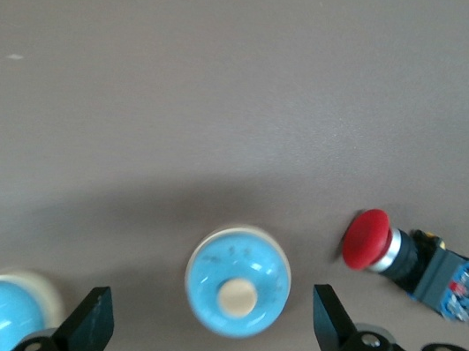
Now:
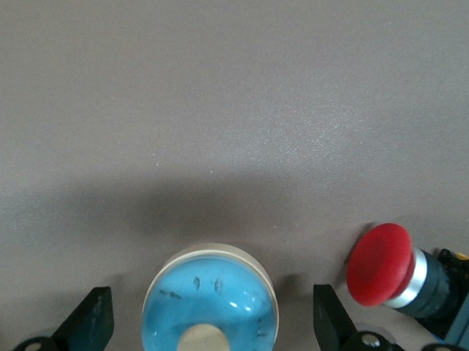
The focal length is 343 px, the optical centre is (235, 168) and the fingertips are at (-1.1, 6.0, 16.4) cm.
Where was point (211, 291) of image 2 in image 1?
[241, 256]
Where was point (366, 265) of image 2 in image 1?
[356, 241]
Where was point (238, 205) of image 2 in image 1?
[258, 196]
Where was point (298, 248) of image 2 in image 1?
[305, 228]
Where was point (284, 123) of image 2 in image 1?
[295, 131]
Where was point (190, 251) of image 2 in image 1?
[223, 229]
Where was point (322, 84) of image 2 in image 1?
[325, 101]
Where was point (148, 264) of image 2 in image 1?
[188, 241]
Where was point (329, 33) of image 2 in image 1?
[331, 62]
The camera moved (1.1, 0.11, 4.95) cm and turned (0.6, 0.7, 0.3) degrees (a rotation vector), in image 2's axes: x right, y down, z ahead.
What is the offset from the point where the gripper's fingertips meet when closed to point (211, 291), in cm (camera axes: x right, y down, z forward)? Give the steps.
Match in image 1: (241, 256)
Lens distortion: small
With the camera's turn undone = (241, 256) rotated by (-0.6, -0.7, -0.3) degrees = (237, 260)
Parallax in y = 260 - 291 = -31 px
Pixels from centre = 260 - 168 = 92 px
Depth = (focal length · move down - pixels from centre · move ahead) / parallax = (343 · 0.11 - 92 · 4.95) / (-31) = (37.73 - 455.4) / (-31) = -417.67 / (-31) = 13.5 cm
Right of the camera = (x - centre x) · depth / focal length = (211 - 235) · 13.5 / 343 = -0.9 cm
Down from the camera = (y - centre y) · depth / focal length = (291 - 168) · 13.5 / 343 = 4.8 cm
From the fingertips = (right, down, depth) - fingertips = (-0.9, 4.8, 13.5) - (-1.1, 6.0, 16.4) = (0.2, -1.2, -2.9) cm
Between the fingers? maybe
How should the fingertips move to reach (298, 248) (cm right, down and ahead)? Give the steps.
Match in image 1: (305, 228)
Lens distortion: small
With the camera's turn undone = (305, 228) rotated by (-0.6, -0.7, -0.3) degrees = (301, 231)
Parallax in y = 231 - 248 = -17 px
Pixels from centre = 231 - 168 = 63 px
Depth = (focal length · move down - pixels from centre · move ahead) / parallax = (343 · 0.11 - 63 · 4.95) / (-17) = (37.73 - 311.85) / (-17) = -274.12 / (-17) = 16.1 cm
Right of the camera = (x - centre x) · depth / focal length = (298 - 235) · 16.1 / 343 = 3.0 cm
Down from the camera = (y - centre y) · depth / focal length = (248 - 168) · 16.1 / 343 = 3.8 cm
From the fingertips = (right, down, depth) - fingertips = (3.0, 3.8, 16.1) - (-1.1, 6.0, 16.4) = (4.1, -2.2, -0.3) cm
Between the fingers? no
